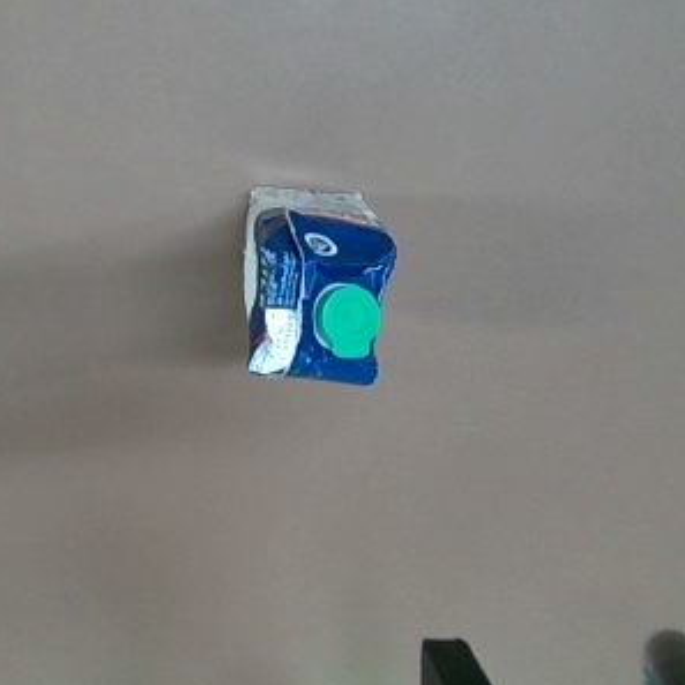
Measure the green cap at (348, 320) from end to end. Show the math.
Actual size ≈ 3.5 cm
Edge pixels: (348, 284), (348, 358)
Size in the image = 358 − 284 = 74 px
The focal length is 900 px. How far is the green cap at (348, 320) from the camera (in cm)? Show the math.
Distance = focal length × actual size ÷ size in the image = 900 × 3.5 ÷ 74 = 42.6 cm
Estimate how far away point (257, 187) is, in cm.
61.5
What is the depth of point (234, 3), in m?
0.583
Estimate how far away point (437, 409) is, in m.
0.654
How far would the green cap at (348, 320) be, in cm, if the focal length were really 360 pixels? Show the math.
Distance = focal length × actual size ÷ size in the image = 360 × 3.5 ÷ 74 = 17.0 cm
